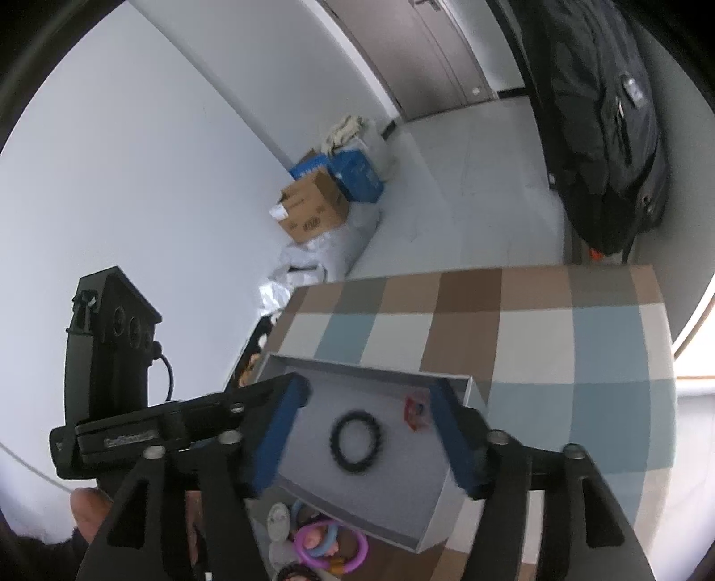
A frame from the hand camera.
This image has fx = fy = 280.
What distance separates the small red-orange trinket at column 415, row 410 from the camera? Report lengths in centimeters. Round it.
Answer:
20 centimeters
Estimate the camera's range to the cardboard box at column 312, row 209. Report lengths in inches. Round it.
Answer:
41 inches
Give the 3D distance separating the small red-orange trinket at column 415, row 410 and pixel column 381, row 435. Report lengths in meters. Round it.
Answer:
0.03 meters
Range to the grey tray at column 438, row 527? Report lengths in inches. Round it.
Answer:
4 inches
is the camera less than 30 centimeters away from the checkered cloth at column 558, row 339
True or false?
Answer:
true
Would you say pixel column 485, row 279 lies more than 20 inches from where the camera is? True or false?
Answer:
false
